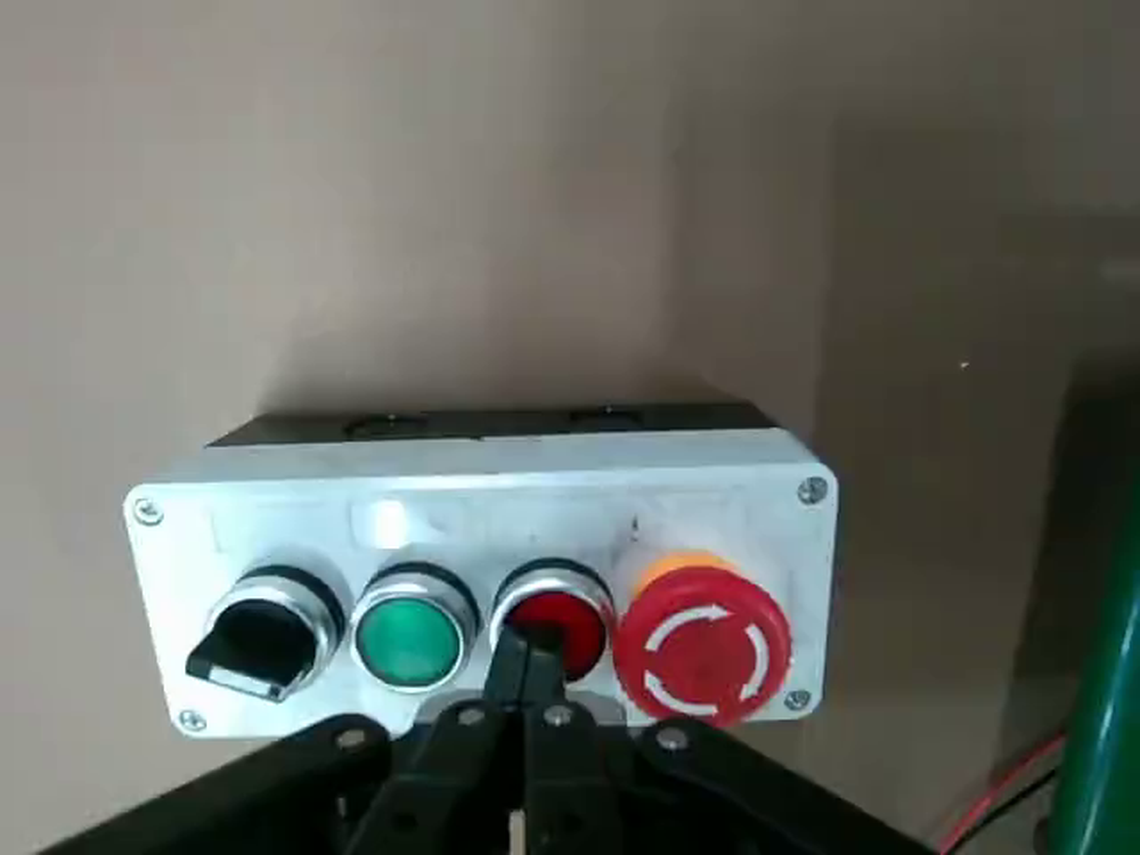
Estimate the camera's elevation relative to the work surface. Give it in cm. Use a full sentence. The camera is 21.8 centimetres above the work surface.
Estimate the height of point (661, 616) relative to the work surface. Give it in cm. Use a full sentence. Measured up from the work surface, point (661, 616) is at 8.6 centimetres.
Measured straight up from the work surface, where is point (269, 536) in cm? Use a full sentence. Measured up from the work surface, point (269, 536) is at 6.6 centimetres.
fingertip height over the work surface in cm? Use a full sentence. To bring its tips level with the work surface, the hand must descend 8.1 centimetres.
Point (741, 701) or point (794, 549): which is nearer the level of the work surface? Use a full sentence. The one that's lower is point (794, 549).
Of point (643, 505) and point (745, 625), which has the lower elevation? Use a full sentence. Of point (643, 505) and point (745, 625), point (643, 505) is lower.
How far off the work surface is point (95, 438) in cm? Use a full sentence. Point (95, 438) is 0.0 centimetres above the work surface.
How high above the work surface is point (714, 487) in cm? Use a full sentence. Measured up from the work surface, point (714, 487) is at 6.5 centimetres.
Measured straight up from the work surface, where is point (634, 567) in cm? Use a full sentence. Measured up from the work surface, point (634, 567) is at 6.7 centimetres.
